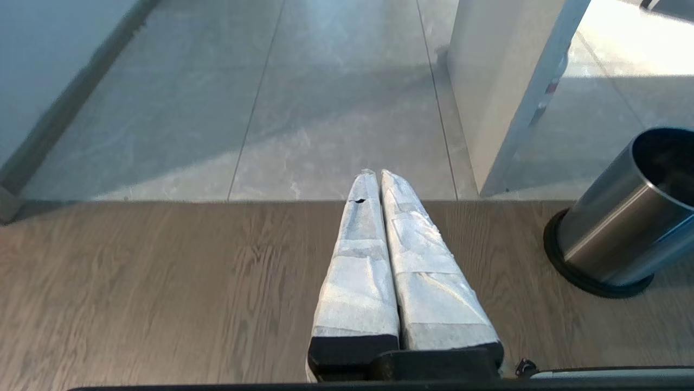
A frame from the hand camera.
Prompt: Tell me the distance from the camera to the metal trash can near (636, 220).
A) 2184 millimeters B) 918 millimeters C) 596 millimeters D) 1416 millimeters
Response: C) 596 millimeters

